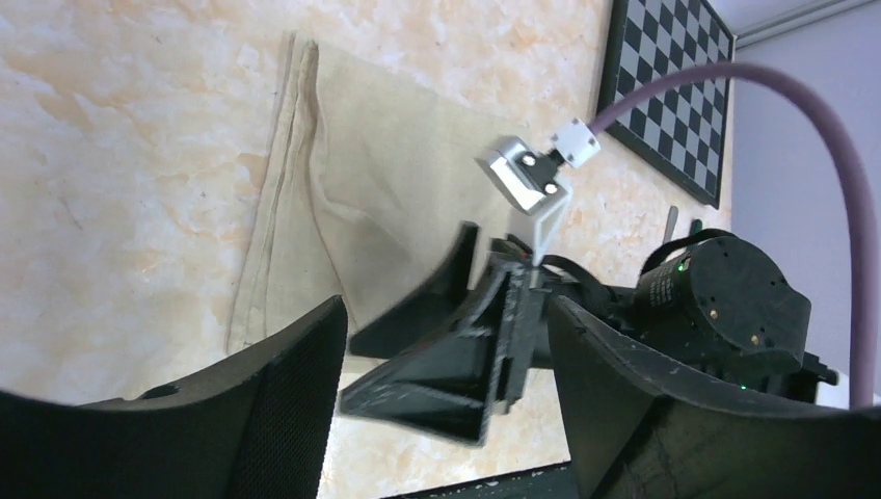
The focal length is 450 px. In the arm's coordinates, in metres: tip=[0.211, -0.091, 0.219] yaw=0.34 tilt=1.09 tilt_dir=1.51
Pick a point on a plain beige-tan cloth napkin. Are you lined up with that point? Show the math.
Plain beige-tan cloth napkin: at (377, 182)
Where the gripper would land if lowered vertically: (270, 297)
Error right in the image ≈ 0.082 m
Error up in the image ≈ 0.093 m
Image right, in the arm's axes = (cos(yaw), sin(yaw)) = (cos(0.34), sin(0.34)) = (0.943, 0.333)
Image up, in the arm's axes = (-sin(yaw), cos(yaw)) = (-0.333, 0.943)
Move = error right × image right + error up × image up = 0.082 × (0.943, 0.333) + 0.093 × (-0.333, 0.943) = (0.046, 0.115) m
Target = tip + move = (0.211, -0.091) + (0.046, 0.115) = (0.257, 0.024) m
Length of the move = √(0.046² + 0.115²) = 0.124 m
Lined up (within 0.02 m)? 0.124 ≥ 0.02, so no
